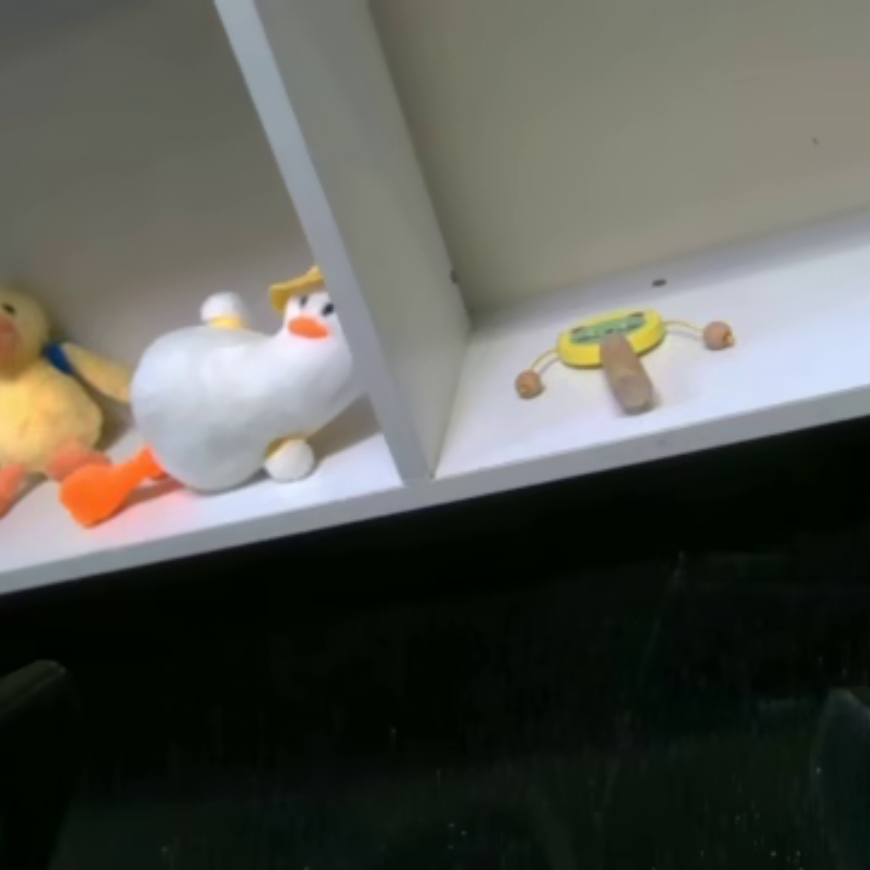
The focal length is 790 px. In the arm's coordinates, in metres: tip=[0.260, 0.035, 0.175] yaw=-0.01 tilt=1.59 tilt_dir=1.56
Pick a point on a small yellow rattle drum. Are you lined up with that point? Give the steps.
Small yellow rattle drum: at (610, 339)
Going straight down, the gripper lands: below the picture
Gap right in the picture ≈ 0.044 m
Gap up in the picture ≈ 0.277 m
Picture right, in the arm's axes = (cos(yaw), sin(yaw)) = (cos(-0.01), sin(-0.01)) = (1.000, -0.010)
Picture up, in the arm's axes = (-sin(yaw), cos(yaw)) = (0.010, 1.000)
Move = gap right * picture right + gap up * picture up = 0.044 * (1.000, -0.010) + 0.277 * (0.010, 1.000) = (0.047, 0.277) m
New position = tip + move = (0.260, 0.035) + (0.047, 0.277) = (0.307, 0.312) m
Distance to move = sqrt(0.047^2 + 0.277^2) = 0.281 m
Lined up (within 0.02 m)? 0.281 >= 0.02, so no
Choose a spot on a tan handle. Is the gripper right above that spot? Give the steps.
Tan handle: at (631, 385)
Going straight down, the gripper lands: below the picture
Gap right in the picture ≈ 0.046 m
Gap up in the picture ≈ 0.233 m
Picture right, in the arm's axes = (cos(yaw), sin(yaw)) = (cos(-0.01), sin(-0.01)) = (1.000, -0.010)
Picture up, in the arm's axes = (-sin(yaw), cos(yaw)) = (0.010, 1.000)
Move = gap right * picture right + gap up * picture up = 0.046 * (1.000, -0.010) + 0.233 * (0.010, 1.000) = (0.048, 0.233) m
New position = tip + move = (0.260, 0.035) + (0.048, 0.233) = (0.308, 0.268) m
Distance to move = sqrt(0.048^2 + 0.233^2) = 0.238 m
Lined up (within 0.02 m)? 0.238 >= 0.02, so no
